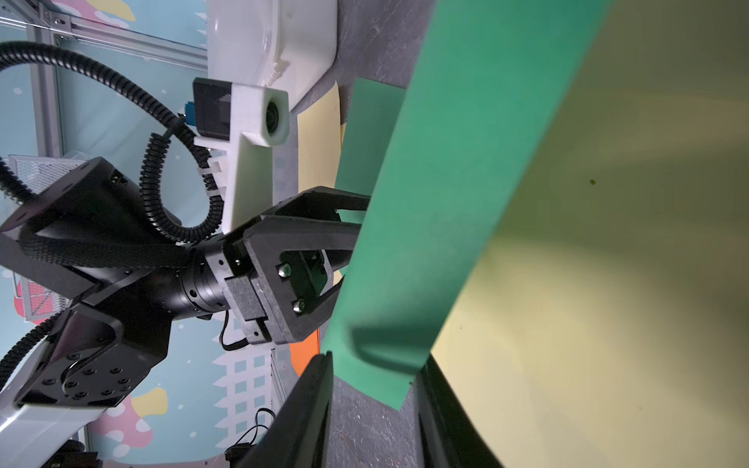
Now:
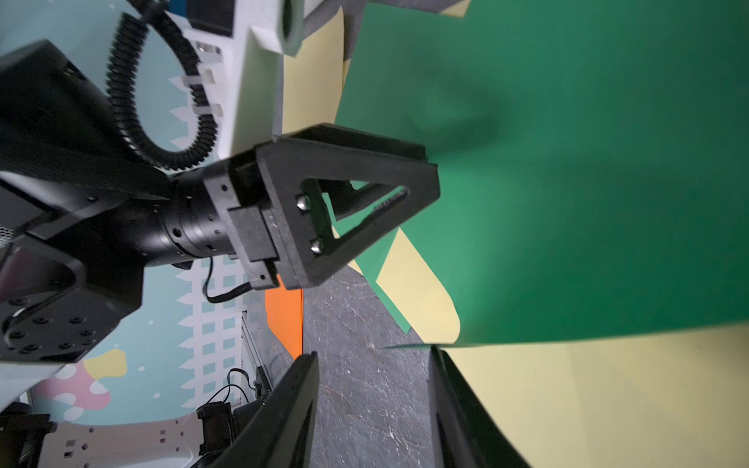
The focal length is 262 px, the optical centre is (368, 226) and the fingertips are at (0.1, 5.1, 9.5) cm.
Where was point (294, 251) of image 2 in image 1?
[278, 312]
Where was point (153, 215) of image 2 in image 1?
[175, 279]
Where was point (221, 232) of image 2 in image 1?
[224, 294]
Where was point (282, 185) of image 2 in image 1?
[264, 258]
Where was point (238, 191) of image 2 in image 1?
[232, 264]
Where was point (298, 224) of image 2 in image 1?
[280, 289]
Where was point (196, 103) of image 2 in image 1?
[207, 188]
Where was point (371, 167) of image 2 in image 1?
[338, 237]
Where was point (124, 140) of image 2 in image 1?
[152, 224]
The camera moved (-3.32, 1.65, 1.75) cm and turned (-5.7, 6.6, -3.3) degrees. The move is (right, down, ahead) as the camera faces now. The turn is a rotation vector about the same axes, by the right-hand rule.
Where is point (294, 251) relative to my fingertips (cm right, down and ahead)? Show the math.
In image 1: (278, 312)
Lens distortion: small
With the camera's turn undone = (278, 312) rotated by (5.7, -6.6, 3.3) degrees = (241, 281)
Shift in x = 241 - 294 = -53 px
Pixels from centre = 241 - 368 = -127 px
Depth = (focal length * move right - pixels from centre * move ahead) / shift = (262 * (-3.32) - (-127) * 1.75) / (-53) = (-869.84 - (-222.25)) / (-53) = -647.59 / (-53) = 12.2 cm
Right of the camera = (x - centre x) * depth / focal length = (294 - 368) * 12.2 / 262 = -3.4 cm
Down from the camera = (y - centre y) * depth / focal length = (251 - 226) * 12.2 / 262 = 1.2 cm
Offset = (right, down, depth) - fingertips = (-3.4, 1.2, 12.2) - (0.1, 5.1, 9.5) = (-3.5, -3.9, 2.7) cm
Between the fingers? no
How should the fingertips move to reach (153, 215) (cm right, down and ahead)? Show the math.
In image 1: (175, 279)
Lens distortion: small, but non-square pixels can throw off triangulation
Estimated depth ≈ 16.2 cm
Right of the camera = (x - centre x) * depth / focal length = (153 - 368) * 16.2 / 262 = -13.3 cm
Down from the camera = (y - centre y) * depth / focal length = (215 - 226) * 16.2 / 262 = -0.7 cm
Offset = (right, down, depth) - fingertips = (-13.3, -0.7, 16.2) - (0.1, 5.1, 9.5) = (-13.4, -5.8, 6.7) cm
Between the fingers? no
